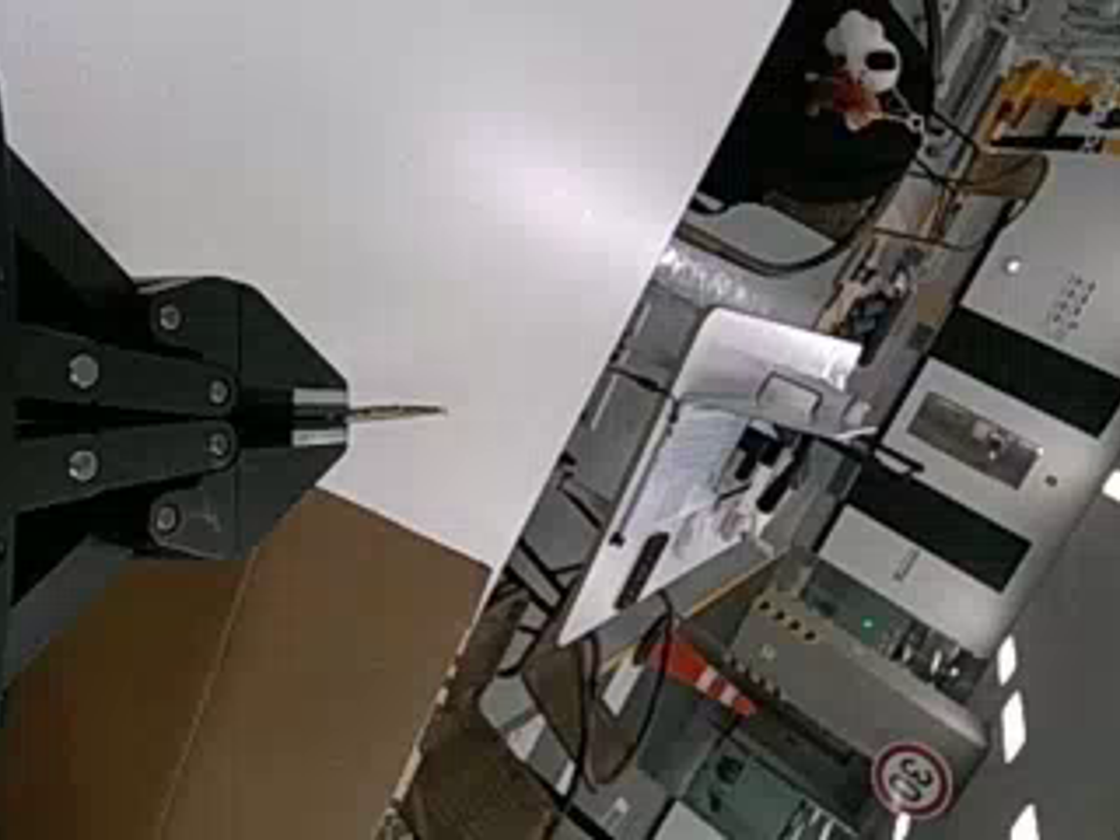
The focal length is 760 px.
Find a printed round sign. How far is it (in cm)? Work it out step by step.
Location: (911, 771)
Endpoints: (873, 780), (950, 780)
Size in pixels = 950 - 873 = 77 px
True size: about 44.2 cm
Depth = focal length * true size / size in pixels = 760 * 44.2 / 77 = 436.3 cm
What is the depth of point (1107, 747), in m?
4.620
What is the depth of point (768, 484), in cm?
149.2
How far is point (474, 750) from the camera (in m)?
1.776
